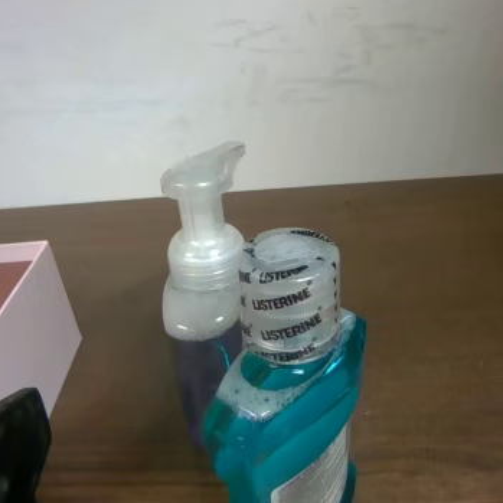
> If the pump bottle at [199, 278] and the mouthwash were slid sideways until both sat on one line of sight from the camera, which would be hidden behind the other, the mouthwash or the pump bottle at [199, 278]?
The pump bottle
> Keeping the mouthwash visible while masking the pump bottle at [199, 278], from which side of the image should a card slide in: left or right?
Left
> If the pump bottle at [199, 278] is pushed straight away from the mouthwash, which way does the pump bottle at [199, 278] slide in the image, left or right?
Left
